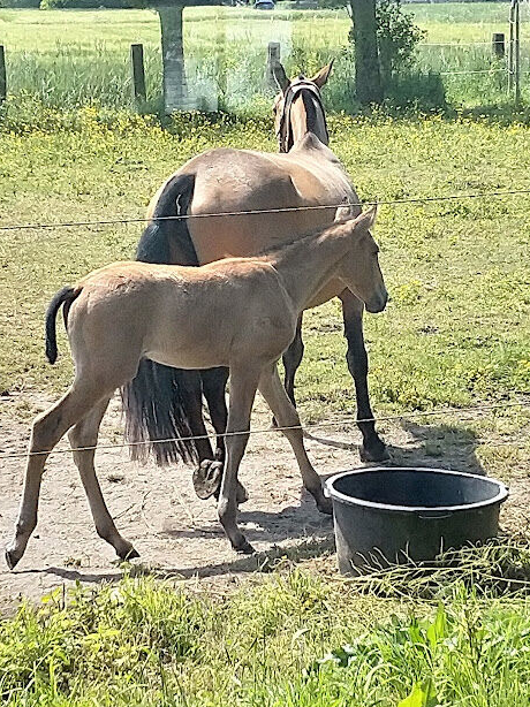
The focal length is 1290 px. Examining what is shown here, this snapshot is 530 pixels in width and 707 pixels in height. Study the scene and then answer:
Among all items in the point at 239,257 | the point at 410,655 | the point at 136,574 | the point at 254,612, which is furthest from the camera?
the point at 239,257

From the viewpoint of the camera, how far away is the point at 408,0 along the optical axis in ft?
92.7

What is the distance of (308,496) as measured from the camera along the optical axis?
6.23m

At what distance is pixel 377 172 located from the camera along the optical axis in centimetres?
1479

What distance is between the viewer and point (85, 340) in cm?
517

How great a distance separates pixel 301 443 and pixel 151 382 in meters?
0.75

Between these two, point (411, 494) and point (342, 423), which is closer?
point (411, 494)

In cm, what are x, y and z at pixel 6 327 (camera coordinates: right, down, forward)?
(-183, -18, 915)

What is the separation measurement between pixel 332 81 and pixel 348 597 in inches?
742

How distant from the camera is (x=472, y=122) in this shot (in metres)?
19.8

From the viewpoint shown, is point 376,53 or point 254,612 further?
point 376,53

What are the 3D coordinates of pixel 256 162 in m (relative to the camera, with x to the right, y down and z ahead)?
(-0.04, -0.96, 6.52)

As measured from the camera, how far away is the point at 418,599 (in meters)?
4.35

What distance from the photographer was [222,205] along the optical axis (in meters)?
6.28

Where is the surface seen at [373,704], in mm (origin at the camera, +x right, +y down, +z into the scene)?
(279, 899, 3303)

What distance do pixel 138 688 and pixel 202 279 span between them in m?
2.13

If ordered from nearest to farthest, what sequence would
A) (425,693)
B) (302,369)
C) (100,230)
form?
(425,693) → (302,369) → (100,230)

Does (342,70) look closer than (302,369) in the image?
No

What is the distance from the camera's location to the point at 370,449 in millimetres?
6856

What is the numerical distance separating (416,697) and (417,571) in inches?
78.2

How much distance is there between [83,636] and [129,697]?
22.3 inches

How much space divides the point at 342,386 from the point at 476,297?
2.27 m

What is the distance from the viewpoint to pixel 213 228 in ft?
20.6
